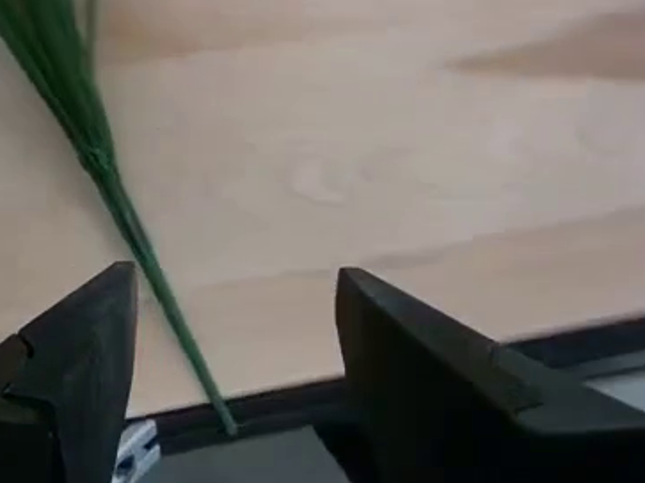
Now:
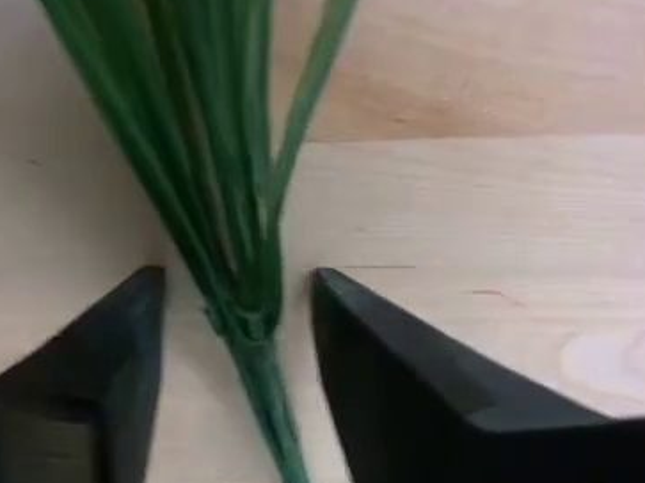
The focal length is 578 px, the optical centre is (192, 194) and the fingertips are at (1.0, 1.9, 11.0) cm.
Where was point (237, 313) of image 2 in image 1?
[89, 150]
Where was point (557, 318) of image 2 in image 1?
[275, 154]
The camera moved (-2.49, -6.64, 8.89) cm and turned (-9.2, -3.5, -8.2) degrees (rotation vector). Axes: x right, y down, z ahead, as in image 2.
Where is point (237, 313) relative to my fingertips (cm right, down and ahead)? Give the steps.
In image 1: (89, 150)
Lens distortion: small
With the camera's turn undone = (89, 150) rotated by (9.2, 3.5, 8.2) degrees = (137, 44)
Shift in y = 44 - 313 = -269 px
Pixels from centre = 44 - 194 = -150 px
Depth = (focal length * move down - pixels from centre * move ahead) / shift = (578 * (-6.64) - (-150) * 8.89) / (-269) = (-3837.92 - (-1333.5)) / (-269) = -2504.42 / (-269) = 9.3 cm
Right of the camera = (x - centre x) * depth / focal length = (237 - 192) * 9.3 / 578 = 0.7 cm
Down from the camera = (y - centre y) * depth / focal length = (313 - 194) * 9.3 / 578 = 1.9 cm
From the fingertips = (right, down, depth) - fingertips = (0.7, 1.9, 9.3) - (1.0, 1.9, 11.0) = (-0.3, 0.0, -1.7) cm
Between the fingers? yes
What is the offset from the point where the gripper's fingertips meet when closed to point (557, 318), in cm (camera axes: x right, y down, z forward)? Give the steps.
In image 1: (275, 154)
Lens distortion: small
With the camera's turn undone = (275, 154) rotated by (9.2, 3.5, 8.2) degrees = (326, 74)
Shift in y = 74 - 318 = -244 px
Pixels from centre = 74 - 194 = -120 px
Depth = (focal length * move down - pixels from centre * move ahead) / shift = (578 * (-6.64) - (-120) * 8.89) / (-244) = (-3837.92 - (-1066.8)) / (-244) = -2771.12 / (-244) = 11.4 cm
Right of the camera = (x - centre x) * depth / focal length = (557 - 192) * 11.4 / 578 = 7.2 cm
Down from the camera = (y - centre y) * depth / focal length = (318 - 194) * 11.4 / 578 = 2.4 cm
From the fingertips = (right, down, depth) - fingertips = (7.2, 2.4, 11.4) - (1.0, 1.9, 11.0) = (6.2, 0.5, 0.4) cm
Between the fingers? no
